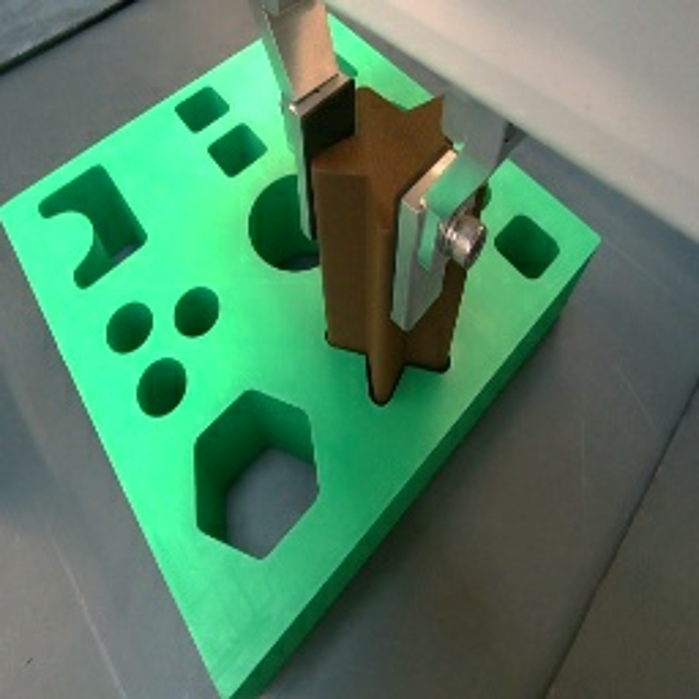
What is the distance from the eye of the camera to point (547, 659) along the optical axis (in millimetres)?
187

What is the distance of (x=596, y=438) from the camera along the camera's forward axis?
0.746 ft

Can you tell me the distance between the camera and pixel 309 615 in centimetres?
16.3

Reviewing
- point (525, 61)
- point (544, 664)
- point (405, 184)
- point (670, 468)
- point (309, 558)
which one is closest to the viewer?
point (525, 61)

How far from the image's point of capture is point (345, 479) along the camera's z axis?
0.17m

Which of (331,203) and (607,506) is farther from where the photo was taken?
(607,506)

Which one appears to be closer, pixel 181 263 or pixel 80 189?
pixel 181 263

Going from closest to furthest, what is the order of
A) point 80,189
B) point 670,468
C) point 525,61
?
point 525,61, point 670,468, point 80,189

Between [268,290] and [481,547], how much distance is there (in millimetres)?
139

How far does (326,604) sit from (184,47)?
373 mm

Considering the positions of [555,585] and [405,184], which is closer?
[405,184]

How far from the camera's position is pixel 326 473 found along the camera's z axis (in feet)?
0.55

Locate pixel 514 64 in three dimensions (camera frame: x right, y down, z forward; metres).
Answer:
(0.029, -0.036, 0.071)

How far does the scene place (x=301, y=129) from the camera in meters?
0.13

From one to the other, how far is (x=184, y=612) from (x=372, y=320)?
0.331 ft

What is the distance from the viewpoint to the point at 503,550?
8.08 inches

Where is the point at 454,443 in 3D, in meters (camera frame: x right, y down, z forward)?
(0.055, 0.034, 0.206)

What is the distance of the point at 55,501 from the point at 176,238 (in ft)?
0.39

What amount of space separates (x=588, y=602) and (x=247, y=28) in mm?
418

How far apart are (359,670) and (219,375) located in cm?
11.5

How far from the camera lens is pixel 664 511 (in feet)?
0.65

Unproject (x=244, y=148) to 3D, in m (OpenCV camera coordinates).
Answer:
(-0.060, -0.093, 0.262)

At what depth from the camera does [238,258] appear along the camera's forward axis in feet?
0.70
